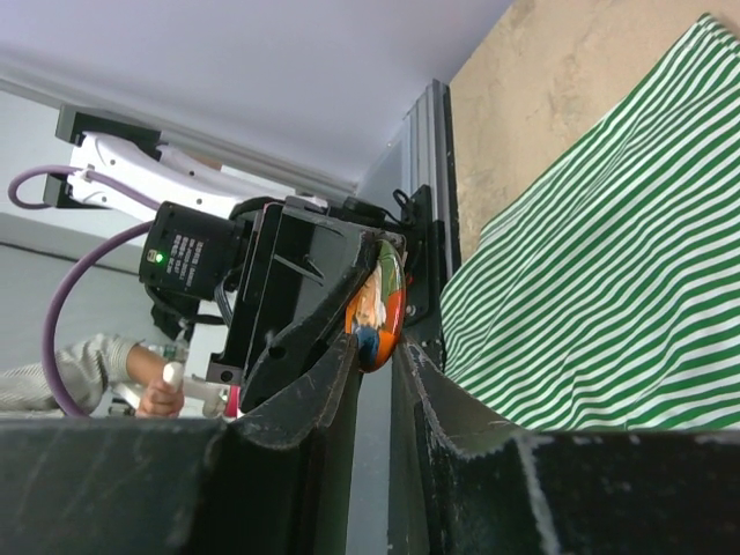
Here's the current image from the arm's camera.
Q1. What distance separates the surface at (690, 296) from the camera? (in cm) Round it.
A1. 27 cm.

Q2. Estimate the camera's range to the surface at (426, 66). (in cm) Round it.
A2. 69 cm.

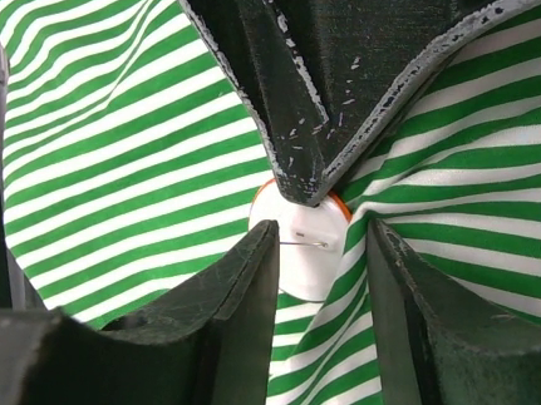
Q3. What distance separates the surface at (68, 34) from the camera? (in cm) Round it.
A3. 20 cm.

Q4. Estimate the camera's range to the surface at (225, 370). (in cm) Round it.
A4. 7 cm.

